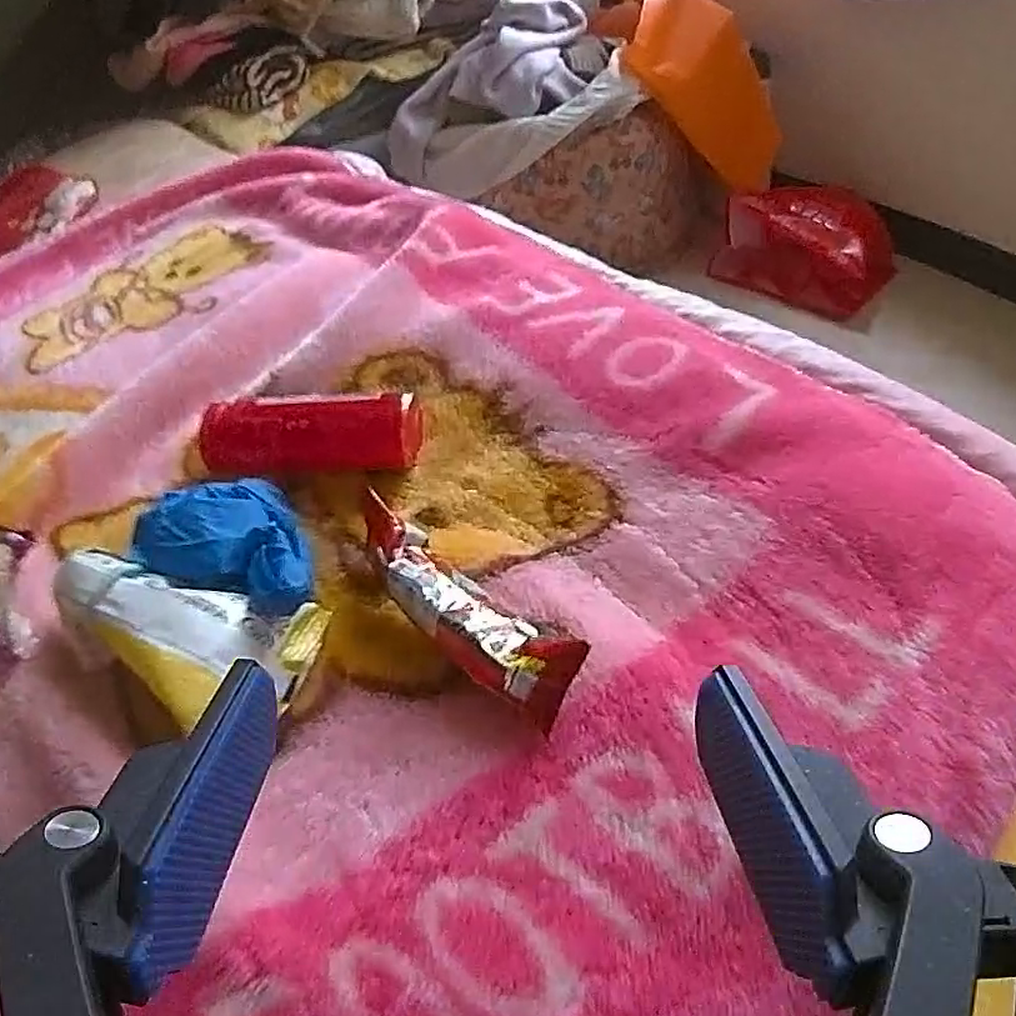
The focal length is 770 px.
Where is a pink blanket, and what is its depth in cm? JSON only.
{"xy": [616, 852], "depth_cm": 17.7}
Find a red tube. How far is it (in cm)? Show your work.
Pixel: (313, 430)
Edge pixels: (309, 395), (312, 473)
Size in pixels = sqrt((312 - 309)**2 + (473 - 395)**2) = 78 px
Physical size ~ 3.2 cm
Depth = focal length * physical size / size in pixels = 770 * 3.2 / 78 = 31.6 cm
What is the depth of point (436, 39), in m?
1.503
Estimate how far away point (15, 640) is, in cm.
23.7
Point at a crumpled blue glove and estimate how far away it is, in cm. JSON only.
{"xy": [224, 540], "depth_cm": 24.3}
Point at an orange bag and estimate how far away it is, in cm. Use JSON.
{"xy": [701, 64], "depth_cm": 119.6}
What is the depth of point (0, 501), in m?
0.300
